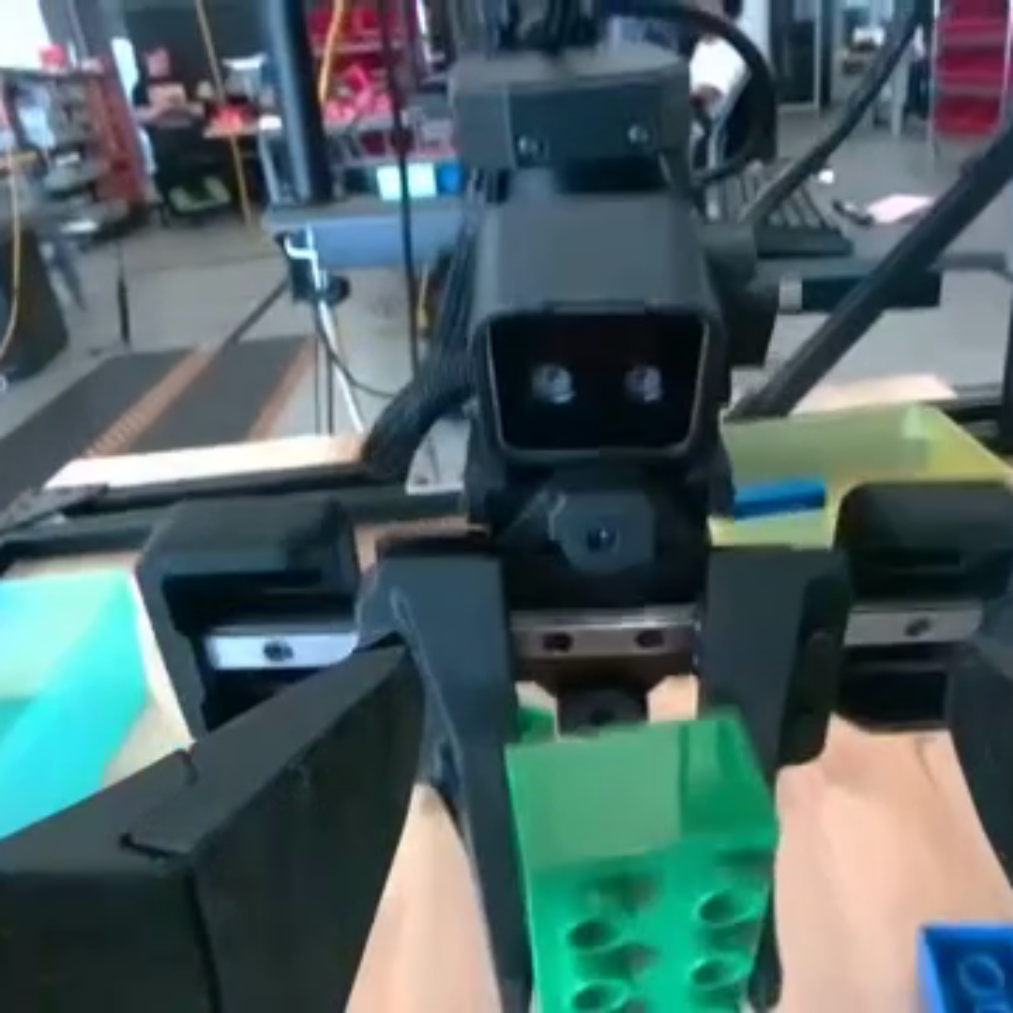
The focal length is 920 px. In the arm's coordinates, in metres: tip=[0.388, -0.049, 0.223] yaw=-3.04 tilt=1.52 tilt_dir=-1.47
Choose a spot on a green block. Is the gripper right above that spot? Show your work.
Green block: at (640, 845)
Where the gripper would land: (696, 798)
Error right in the picture ≈ -0.007 m
Error up in the picture ≈ -0.007 m
Picture right, in the arm's axes = (cos(yaw), sin(yaw)) = (cos(-3.04), sin(-3.04)) = (-0.995, -0.101)
Picture up, in the arm's axes = (-sin(yaw), cos(yaw)) = (0.101, -0.995)
Move = error right × picture right + error up × picture up = -0.007 × (-0.995, -0.101) + (-0.007) × (0.101, -0.995) = (0.006, 0.008) m
Target = tip + move = (0.388, -0.049) + (0.006, 0.008) = (0.394, -0.041) m
Length of the move = √(0.006² + 0.008²) = 0.010 m
Lined up (within 0.02 m)? 0.010 < 0.02, so yes
